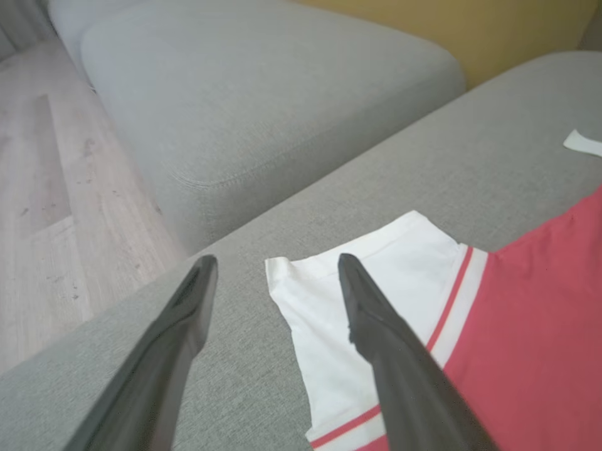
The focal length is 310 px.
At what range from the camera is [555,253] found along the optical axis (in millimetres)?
214

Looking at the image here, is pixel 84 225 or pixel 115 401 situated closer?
pixel 115 401

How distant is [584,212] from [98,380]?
0.367 m

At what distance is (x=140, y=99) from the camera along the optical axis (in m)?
0.550

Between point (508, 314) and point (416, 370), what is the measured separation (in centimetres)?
16.0

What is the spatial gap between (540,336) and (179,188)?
408mm

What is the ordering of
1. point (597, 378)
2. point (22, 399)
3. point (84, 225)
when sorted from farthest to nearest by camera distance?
1. point (84, 225)
2. point (22, 399)
3. point (597, 378)

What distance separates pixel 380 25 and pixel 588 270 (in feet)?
2.068

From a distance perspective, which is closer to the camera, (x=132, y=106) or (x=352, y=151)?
(x=352, y=151)

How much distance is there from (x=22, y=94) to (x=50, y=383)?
219.5cm

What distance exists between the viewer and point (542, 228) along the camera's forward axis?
0.227 m

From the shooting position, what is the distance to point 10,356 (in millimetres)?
599

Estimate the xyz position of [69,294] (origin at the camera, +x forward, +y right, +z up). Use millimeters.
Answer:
(695, -571, -171)

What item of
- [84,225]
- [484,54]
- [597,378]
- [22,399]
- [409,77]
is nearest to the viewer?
[597,378]

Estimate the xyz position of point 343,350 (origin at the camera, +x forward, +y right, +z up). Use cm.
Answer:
(18.8, 2.6, -7.8)

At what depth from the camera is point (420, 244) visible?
8.72 inches

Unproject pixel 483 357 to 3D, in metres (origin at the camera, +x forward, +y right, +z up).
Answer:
(0.174, 0.102, -0.075)

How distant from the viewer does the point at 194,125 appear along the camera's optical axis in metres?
0.450

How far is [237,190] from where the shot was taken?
40.1 cm

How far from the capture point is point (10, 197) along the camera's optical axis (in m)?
0.982

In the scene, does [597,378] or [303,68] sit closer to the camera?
[597,378]

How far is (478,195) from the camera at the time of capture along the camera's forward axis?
269mm

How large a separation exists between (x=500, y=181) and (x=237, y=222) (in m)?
0.294
